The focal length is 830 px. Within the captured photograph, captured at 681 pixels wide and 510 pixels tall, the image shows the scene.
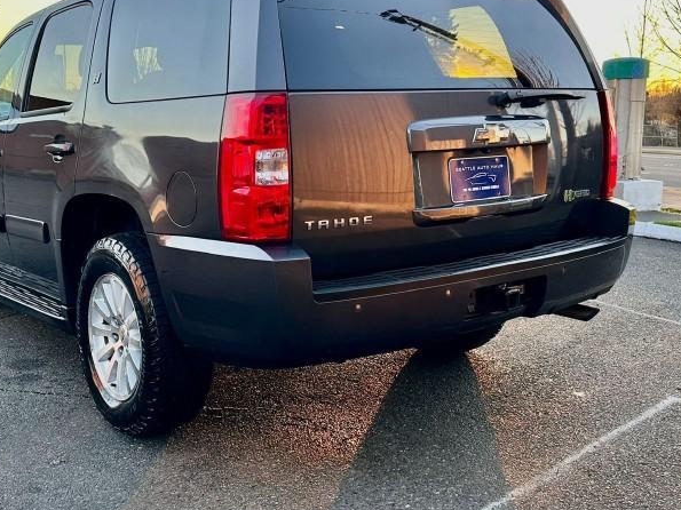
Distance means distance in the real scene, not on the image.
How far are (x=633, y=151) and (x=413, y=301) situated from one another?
8254mm

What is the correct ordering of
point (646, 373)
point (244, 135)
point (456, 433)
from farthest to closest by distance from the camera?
1. point (646, 373)
2. point (456, 433)
3. point (244, 135)

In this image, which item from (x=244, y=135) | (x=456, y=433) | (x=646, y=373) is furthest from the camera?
(x=646, y=373)

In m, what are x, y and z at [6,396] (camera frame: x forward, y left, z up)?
(4.01, 1.62, -0.68)

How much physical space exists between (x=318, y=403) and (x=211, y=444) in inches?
25.0

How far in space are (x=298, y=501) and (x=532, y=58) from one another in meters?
2.09

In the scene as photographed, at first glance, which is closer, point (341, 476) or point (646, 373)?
point (341, 476)

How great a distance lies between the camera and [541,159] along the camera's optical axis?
349 centimetres

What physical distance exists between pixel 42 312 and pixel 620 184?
7925mm

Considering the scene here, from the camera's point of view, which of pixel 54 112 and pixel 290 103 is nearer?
pixel 290 103

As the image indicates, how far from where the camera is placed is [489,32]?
3.51 metres

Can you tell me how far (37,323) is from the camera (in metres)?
5.34

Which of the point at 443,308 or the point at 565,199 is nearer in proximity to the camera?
the point at 443,308

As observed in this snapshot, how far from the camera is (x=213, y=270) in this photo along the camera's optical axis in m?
2.87

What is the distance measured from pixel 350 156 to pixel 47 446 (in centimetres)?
177

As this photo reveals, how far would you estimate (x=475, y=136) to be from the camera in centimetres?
319

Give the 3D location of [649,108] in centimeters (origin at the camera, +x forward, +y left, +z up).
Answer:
(4449, -1646, 787)

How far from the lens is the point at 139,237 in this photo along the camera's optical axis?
3342mm

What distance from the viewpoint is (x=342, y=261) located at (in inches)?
116

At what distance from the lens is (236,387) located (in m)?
4.12

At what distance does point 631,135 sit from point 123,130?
8.32m

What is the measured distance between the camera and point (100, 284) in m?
3.58

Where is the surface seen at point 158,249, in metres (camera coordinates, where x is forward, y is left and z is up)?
(3.08, 0.68, 0.02)
